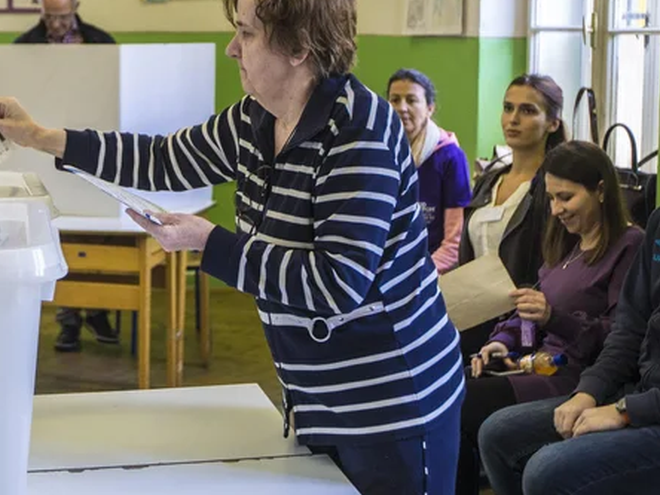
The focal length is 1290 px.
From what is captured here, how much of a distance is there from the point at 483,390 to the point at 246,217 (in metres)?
1.43

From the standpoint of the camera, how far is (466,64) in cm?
505

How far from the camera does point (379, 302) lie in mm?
1667

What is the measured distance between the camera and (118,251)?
435 centimetres

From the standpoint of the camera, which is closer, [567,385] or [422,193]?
[567,385]

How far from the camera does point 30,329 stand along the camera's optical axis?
1.20 metres

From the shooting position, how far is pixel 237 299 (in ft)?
21.9

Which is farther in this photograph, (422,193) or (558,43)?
(558,43)

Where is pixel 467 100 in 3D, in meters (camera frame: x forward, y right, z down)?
(5.05, 0.54, -0.57)

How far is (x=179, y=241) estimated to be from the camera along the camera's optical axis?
5.23 ft

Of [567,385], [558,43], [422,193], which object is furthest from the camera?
[558,43]

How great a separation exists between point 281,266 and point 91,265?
289cm

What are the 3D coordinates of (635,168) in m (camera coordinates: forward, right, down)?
(3.45, 0.81, -0.21)

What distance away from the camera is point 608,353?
274 centimetres

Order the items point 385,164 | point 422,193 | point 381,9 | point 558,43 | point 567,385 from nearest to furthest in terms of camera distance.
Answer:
point 385,164 → point 567,385 → point 422,193 → point 558,43 → point 381,9

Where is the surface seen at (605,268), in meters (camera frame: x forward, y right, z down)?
(3.05, 0.64, 0.05)

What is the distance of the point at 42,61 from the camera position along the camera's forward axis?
4510 mm

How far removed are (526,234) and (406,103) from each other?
32.9 inches

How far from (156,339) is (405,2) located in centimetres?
184

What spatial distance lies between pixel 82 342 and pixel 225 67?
171 cm

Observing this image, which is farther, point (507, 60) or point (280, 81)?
point (507, 60)

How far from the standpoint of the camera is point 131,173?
6.49ft

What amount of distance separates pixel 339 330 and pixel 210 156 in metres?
0.42
